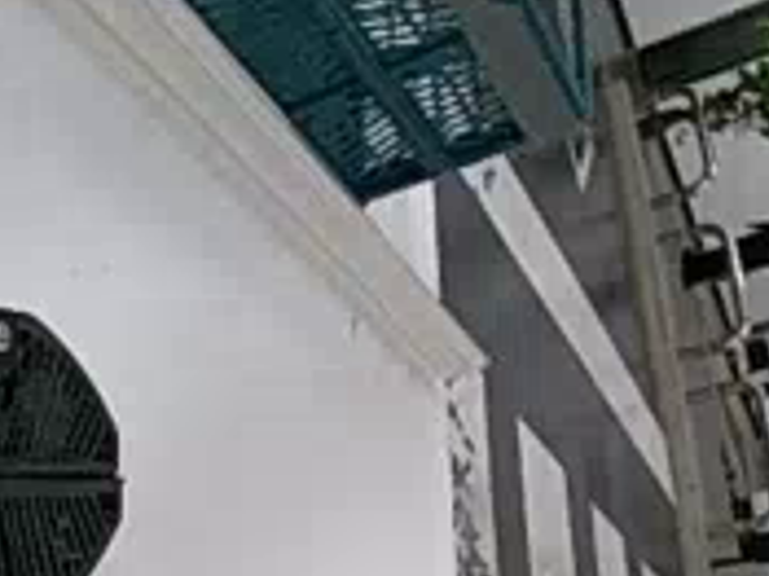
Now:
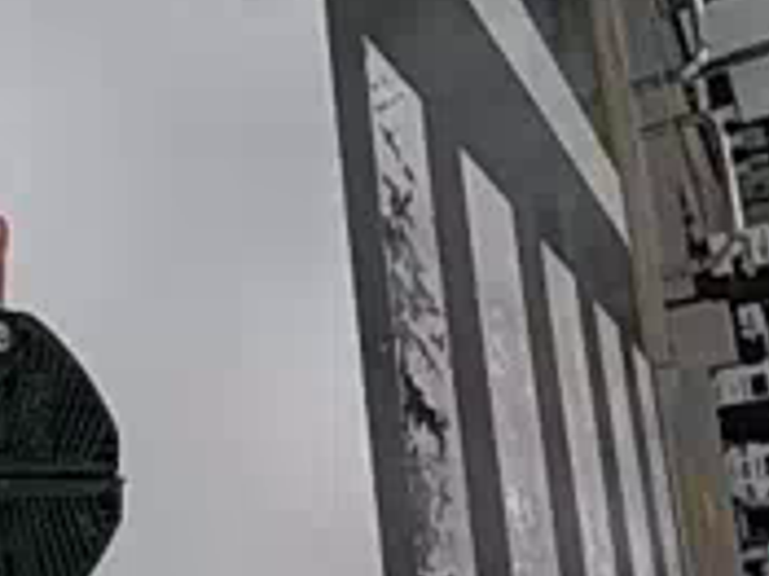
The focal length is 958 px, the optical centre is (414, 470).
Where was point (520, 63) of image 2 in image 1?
[574, 335]
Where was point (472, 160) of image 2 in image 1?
[528, 427]
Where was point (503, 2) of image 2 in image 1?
[559, 280]
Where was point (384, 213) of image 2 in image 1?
hidden
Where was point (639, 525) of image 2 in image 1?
out of view
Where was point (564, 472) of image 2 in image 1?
out of view
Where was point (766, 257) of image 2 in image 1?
out of view
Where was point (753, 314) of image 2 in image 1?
out of view
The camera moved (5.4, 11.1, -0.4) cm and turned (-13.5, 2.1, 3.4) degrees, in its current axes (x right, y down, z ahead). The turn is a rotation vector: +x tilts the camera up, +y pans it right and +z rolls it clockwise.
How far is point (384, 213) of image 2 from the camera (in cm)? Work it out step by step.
Match in image 1: hidden, so can't triangulate
Depth: about 268.8 cm
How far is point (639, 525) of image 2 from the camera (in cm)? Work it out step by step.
Match in image 1: out of view, so can't triangulate
Depth: about 518.4 cm
